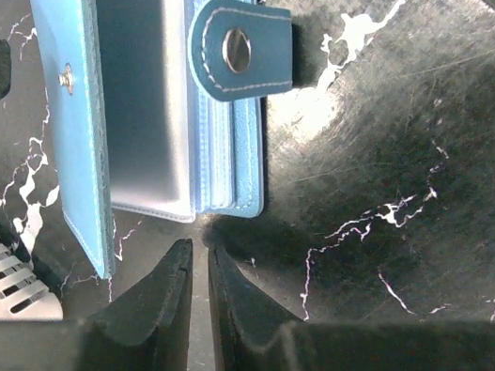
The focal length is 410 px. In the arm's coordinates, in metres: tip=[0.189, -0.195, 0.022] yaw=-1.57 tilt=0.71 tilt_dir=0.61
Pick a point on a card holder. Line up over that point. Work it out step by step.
Card holder: at (166, 54)
Spot straight below the gripper: (207, 242)
Offset right in the picture ~ -0.010 m
Offset up in the picture ~ 0.068 m
Picture right, in the arm's axes = (cos(yaw), sin(yaw)) = (cos(-1.57), sin(-1.57)) = (0.001, -1.000)
Picture up, in the arm's axes = (-sin(yaw), cos(yaw)) = (1.000, 0.001)
Move = offset right * picture right + offset up * picture up = -0.010 * (0.001, -1.000) + 0.068 * (1.000, 0.001) = (0.068, 0.010) m
New position = tip + move = (0.189, -0.195) + (0.068, 0.010) = (0.257, -0.185) m
Distance to move = sqrt(0.068**2 + 0.010**2) = 0.069 m
Lined up already (within 0.02 m)? 0.069 >= 0.02, so no
